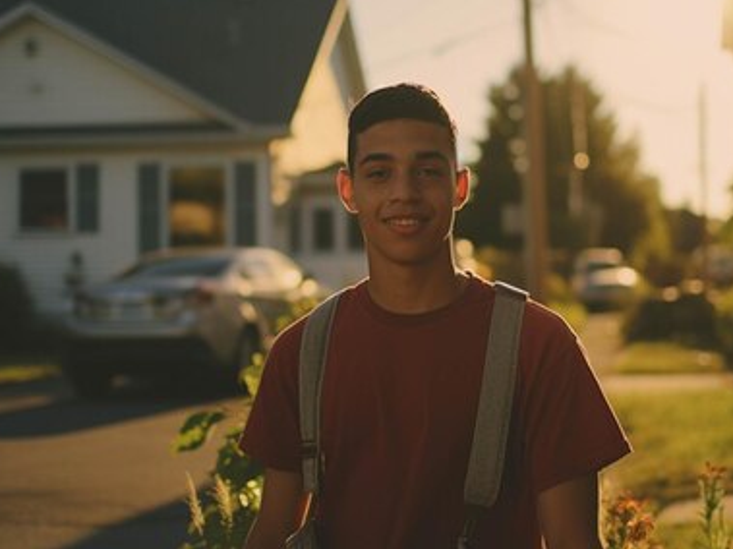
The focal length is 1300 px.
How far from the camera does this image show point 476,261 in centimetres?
3750

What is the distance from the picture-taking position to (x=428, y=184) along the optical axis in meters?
2.71

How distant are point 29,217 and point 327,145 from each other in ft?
29.2

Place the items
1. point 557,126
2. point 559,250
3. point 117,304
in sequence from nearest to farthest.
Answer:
point 117,304, point 559,250, point 557,126

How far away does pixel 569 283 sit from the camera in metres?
55.5

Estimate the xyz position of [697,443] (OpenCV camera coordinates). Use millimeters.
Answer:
(2696, 1382, 10507)

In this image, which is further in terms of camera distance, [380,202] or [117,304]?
[117,304]

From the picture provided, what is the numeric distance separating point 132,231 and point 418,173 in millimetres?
23433

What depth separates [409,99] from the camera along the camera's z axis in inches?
107

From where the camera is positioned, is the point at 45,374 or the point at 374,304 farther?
the point at 45,374

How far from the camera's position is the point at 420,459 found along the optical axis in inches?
101

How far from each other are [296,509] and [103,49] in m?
24.0

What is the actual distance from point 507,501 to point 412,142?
2.51 ft

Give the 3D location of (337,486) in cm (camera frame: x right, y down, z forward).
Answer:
(-6, 43, 268)

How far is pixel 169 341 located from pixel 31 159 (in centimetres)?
1316

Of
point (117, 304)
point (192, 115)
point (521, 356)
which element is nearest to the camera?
point (521, 356)

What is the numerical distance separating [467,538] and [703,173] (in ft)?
132

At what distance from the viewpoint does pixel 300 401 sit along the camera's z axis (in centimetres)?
270

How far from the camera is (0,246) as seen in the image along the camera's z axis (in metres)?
26.1

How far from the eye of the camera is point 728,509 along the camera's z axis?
25.4 feet

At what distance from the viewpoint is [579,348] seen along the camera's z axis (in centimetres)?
260

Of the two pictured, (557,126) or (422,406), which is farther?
(557,126)

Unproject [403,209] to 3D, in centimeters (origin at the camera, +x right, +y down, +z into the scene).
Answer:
(8, -13, 270)
